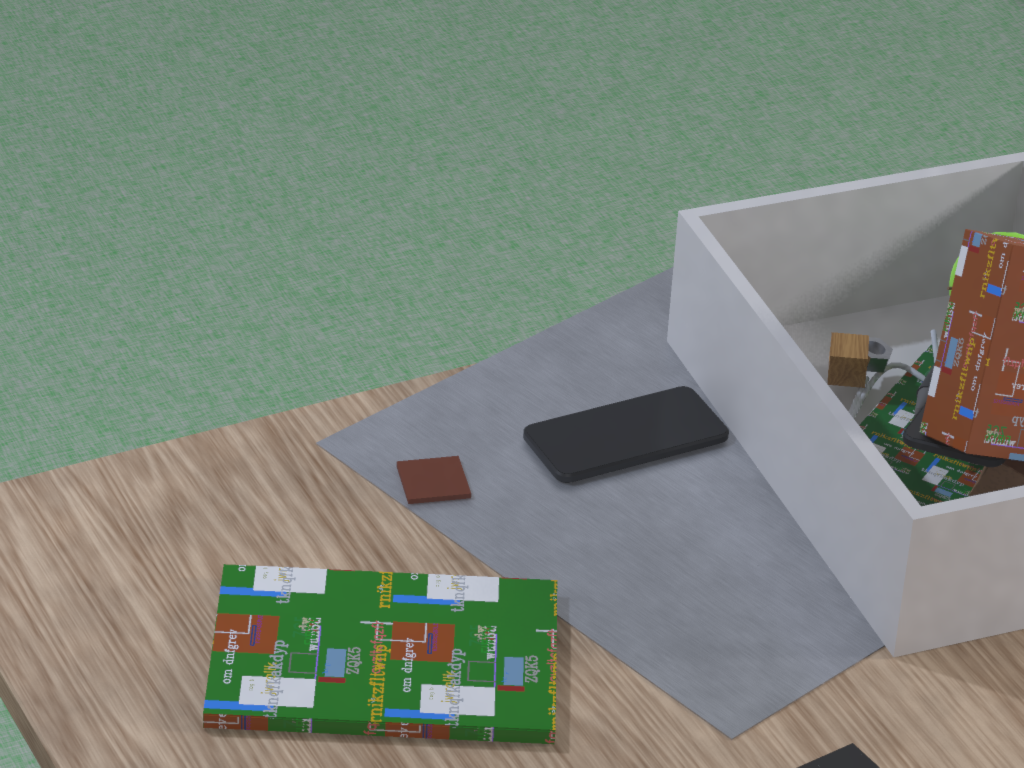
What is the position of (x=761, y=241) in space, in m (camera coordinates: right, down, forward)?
(0.191, -0.109, 2.653)

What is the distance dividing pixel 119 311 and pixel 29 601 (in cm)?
179.7

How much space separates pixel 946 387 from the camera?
2412 mm

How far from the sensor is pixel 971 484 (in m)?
2.536

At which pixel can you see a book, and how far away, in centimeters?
(384, 654), 234.9 centimeters

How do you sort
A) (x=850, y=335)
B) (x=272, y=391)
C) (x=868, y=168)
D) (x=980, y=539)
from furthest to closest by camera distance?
(x=868, y=168) > (x=272, y=391) > (x=850, y=335) > (x=980, y=539)

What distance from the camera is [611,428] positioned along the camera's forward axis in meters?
2.579

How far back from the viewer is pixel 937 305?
2.743 meters

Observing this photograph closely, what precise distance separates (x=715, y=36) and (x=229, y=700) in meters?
2.620

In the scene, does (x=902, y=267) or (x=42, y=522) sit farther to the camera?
(x=902, y=267)

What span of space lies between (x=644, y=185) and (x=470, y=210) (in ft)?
0.774

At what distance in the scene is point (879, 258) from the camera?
2.707 metres

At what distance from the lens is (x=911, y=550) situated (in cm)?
233.7

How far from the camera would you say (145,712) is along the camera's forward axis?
231.0 centimetres

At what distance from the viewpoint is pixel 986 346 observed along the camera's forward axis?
237.4 cm

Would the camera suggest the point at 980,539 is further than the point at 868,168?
No

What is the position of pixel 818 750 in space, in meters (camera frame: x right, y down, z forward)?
(0.204, 0.244, 2.310)

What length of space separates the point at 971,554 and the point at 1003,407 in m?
0.106
